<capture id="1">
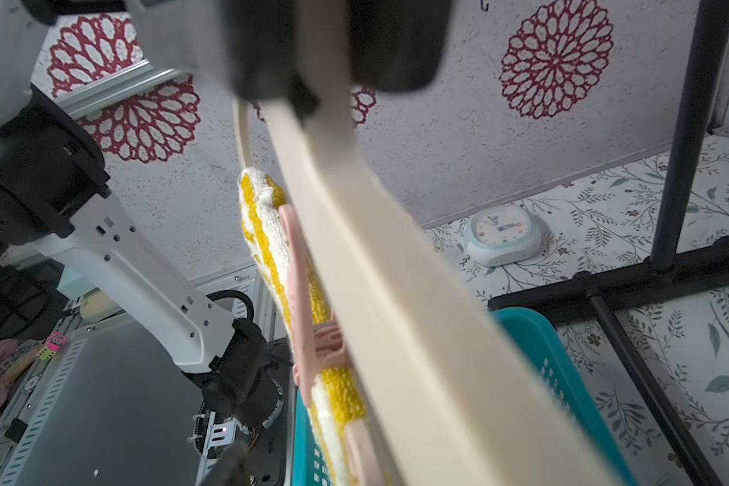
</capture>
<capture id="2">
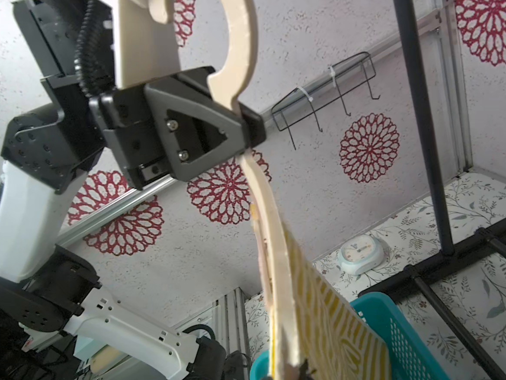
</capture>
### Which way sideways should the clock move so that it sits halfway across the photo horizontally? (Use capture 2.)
left

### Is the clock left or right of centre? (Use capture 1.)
right

